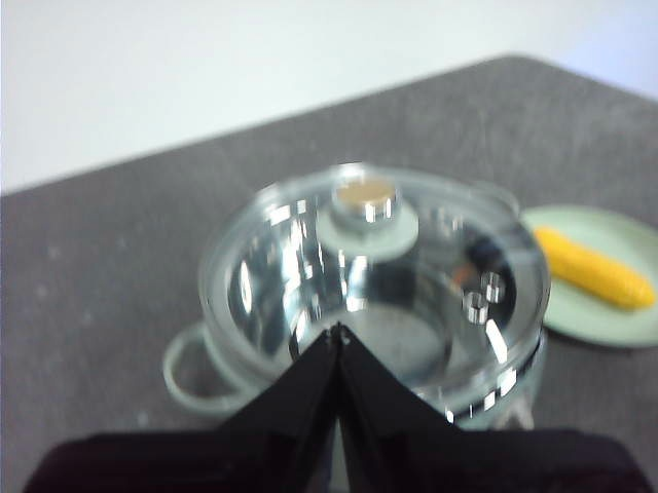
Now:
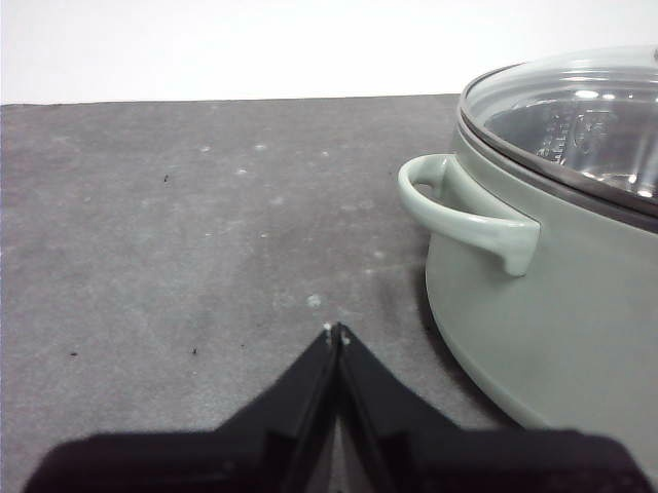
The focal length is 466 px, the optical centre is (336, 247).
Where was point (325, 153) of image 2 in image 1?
[121, 242]
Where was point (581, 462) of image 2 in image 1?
on the gripper
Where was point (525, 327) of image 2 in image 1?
hidden
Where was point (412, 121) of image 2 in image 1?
[198, 177]
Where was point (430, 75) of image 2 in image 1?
[204, 119]
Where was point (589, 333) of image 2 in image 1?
hidden
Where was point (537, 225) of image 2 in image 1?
hidden
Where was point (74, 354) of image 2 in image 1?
out of view
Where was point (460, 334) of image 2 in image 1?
hidden
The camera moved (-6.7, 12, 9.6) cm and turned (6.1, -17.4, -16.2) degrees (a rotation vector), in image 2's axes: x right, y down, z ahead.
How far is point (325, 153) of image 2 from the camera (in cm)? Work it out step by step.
In image 1: (121, 242)
Lens distortion: small
Corrected for the turn = (121, 242) rotated by (-6.1, 17.4, 16.2) degrees = (276, 254)
Parallax in y = 254 − 153 = 101 px
Pixels from centre = 254 − 247 = 7 px
Depth = (focal length × move down − pixels from centre × move ahead) ÷ parallax = (466 × 12 − 7 × 9.6) ÷ 101 = (5592 − 67.2) ÷ 101 = 5524.8 ÷ 101 = 54.7 cm
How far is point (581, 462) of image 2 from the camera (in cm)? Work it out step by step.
In image 1: it moves with the camera, so can't triangulate
Depth by eye ≈ 5.3 cm
